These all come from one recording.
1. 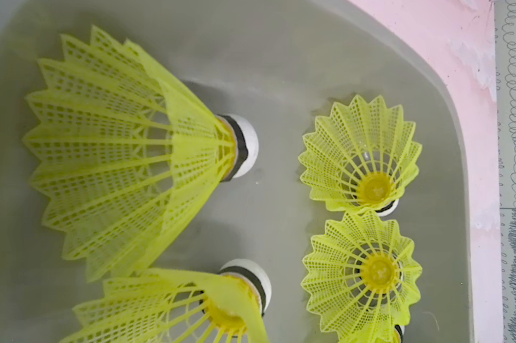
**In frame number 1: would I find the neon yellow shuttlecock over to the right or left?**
right

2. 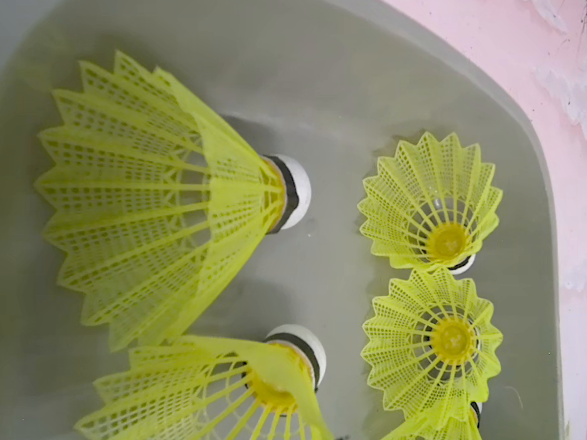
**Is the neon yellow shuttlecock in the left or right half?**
right

